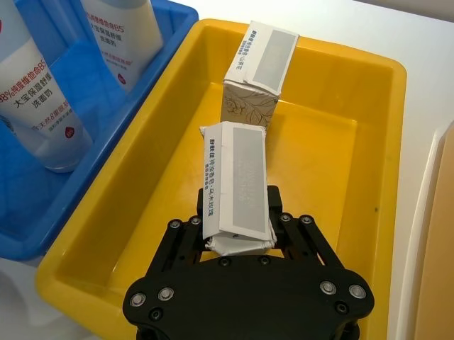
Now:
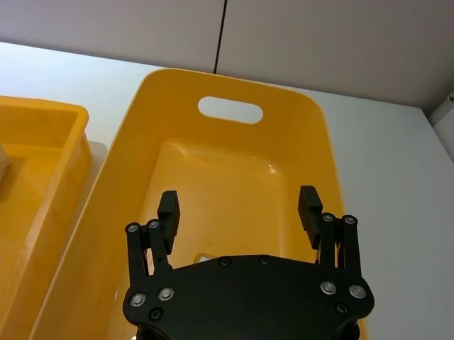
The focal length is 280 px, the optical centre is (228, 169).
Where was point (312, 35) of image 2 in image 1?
out of view
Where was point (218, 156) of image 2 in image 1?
out of view
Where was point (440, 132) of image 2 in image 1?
out of view
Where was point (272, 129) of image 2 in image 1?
out of view
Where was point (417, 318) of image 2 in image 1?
out of view
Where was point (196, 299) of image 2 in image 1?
on the gripper
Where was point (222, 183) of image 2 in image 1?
out of view
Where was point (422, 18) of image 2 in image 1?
out of view
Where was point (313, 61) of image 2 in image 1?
out of view
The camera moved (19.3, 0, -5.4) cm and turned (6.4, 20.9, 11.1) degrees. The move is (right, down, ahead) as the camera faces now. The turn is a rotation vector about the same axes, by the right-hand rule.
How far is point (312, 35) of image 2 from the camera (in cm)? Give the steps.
In image 1: out of view, so can't triangulate
Estimated depth ≈ 44.7 cm
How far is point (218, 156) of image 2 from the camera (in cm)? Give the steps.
In image 1: out of view, so can't triangulate
Estimated depth ≈ 38.0 cm
